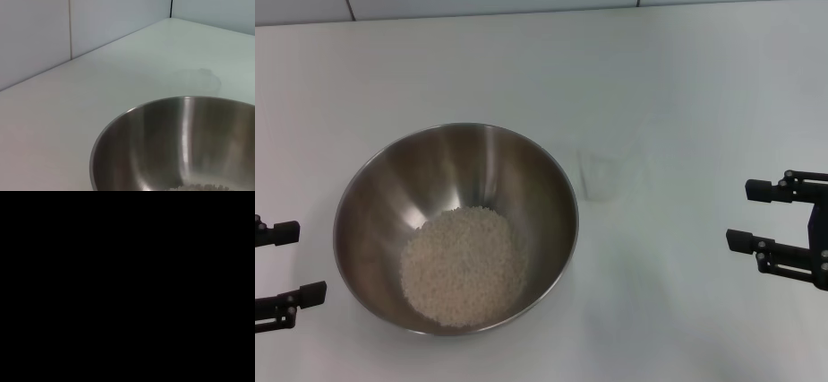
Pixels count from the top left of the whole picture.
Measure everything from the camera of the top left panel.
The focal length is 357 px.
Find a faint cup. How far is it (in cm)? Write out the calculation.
Location: (197, 78)
Endpoints: (173, 81), (220, 82)
Size in the image = sqrt((220 - 173)**2 + (82 - 81)**2) = 47 px
Real size ~ 8.7 cm
Distance from the camera = focal length * real size / size in the image = 357 * 8.7 / 47 = 66.1 cm
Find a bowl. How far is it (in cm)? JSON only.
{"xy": [219, 133], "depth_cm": 41.5}
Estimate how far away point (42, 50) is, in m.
0.610
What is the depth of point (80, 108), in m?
0.532
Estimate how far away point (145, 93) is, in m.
0.590
